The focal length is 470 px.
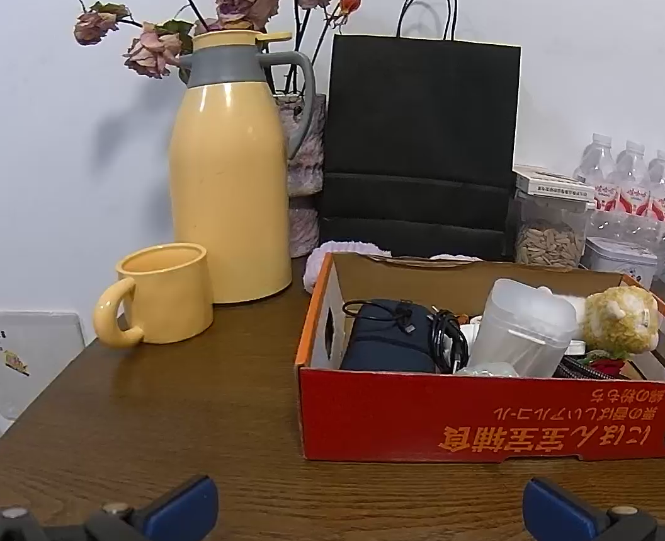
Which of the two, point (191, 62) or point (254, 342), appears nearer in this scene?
point (254, 342)

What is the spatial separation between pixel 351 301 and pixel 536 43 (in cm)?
51.3

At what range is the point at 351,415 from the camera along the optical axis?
263 mm

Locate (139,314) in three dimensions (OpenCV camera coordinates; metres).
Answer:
(-0.187, 0.036, 0.427)

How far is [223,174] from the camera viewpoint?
47.9 centimetres

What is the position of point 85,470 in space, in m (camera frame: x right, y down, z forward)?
(-0.174, 0.127, 0.269)

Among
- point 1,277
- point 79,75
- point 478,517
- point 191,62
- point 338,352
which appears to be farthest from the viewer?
point 1,277

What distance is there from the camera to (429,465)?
27.4 centimetres

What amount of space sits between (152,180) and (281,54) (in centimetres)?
40.5

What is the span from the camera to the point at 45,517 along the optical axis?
22.5 centimetres

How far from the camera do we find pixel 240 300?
521 mm

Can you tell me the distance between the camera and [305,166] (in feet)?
2.08

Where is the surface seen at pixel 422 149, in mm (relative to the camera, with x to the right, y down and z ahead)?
(115, -165, 604)

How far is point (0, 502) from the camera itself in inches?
9.13

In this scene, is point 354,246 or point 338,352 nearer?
point 338,352

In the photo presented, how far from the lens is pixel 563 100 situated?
64.4cm

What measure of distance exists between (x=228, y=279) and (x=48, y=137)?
1.957 feet

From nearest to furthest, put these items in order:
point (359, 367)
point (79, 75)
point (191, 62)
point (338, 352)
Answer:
point (359, 367), point (338, 352), point (191, 62), point (79, 75)

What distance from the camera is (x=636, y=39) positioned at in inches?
22.92

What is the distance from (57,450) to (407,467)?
0.26 meters

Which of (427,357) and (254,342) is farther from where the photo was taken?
(254,342)

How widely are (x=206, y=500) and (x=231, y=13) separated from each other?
0.54 m
